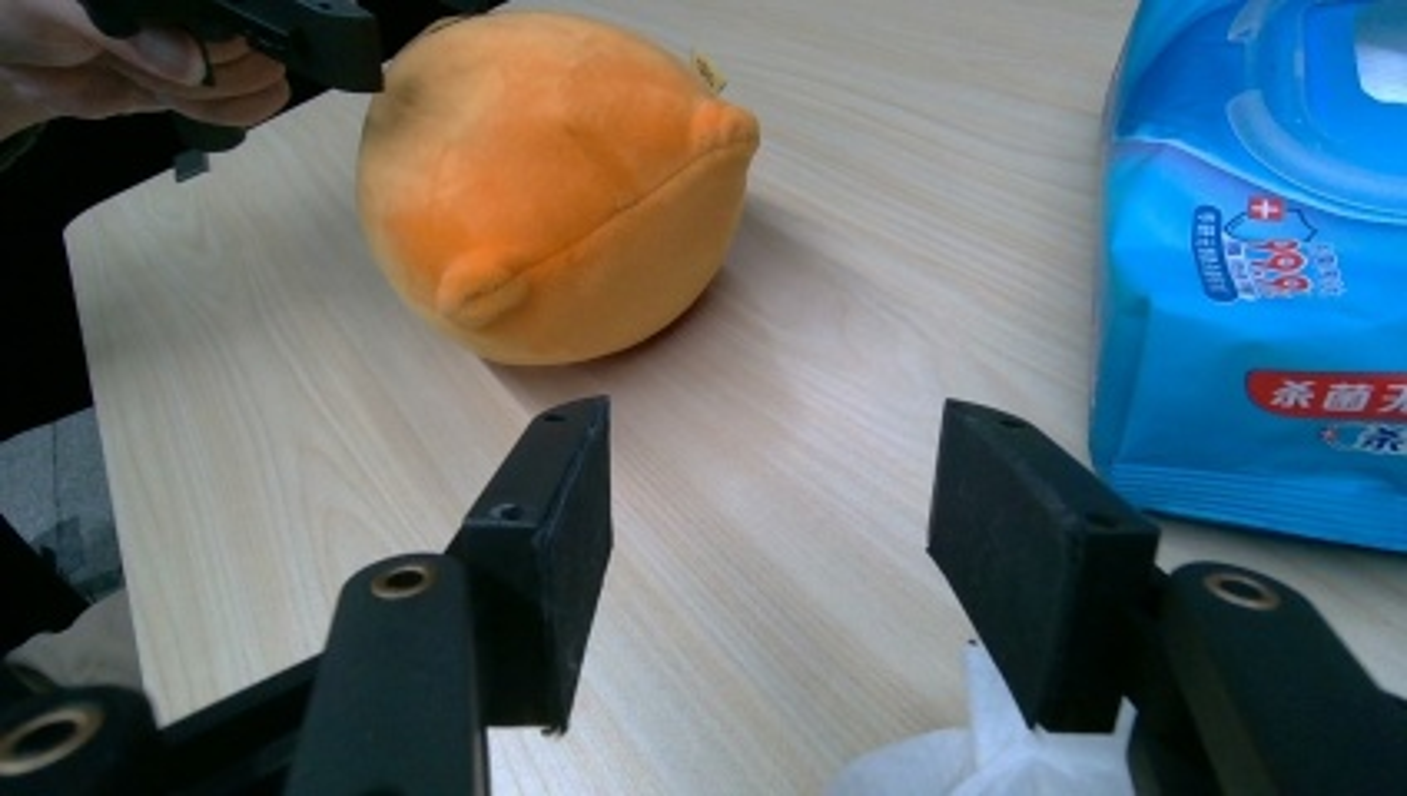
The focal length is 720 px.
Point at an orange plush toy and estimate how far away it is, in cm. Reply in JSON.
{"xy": [559, 147], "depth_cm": 20.4}
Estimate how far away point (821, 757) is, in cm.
16.3
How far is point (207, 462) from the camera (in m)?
0.279
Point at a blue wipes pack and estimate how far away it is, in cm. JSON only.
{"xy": [1249, 412], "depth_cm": 14.9}
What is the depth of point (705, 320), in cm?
27.1
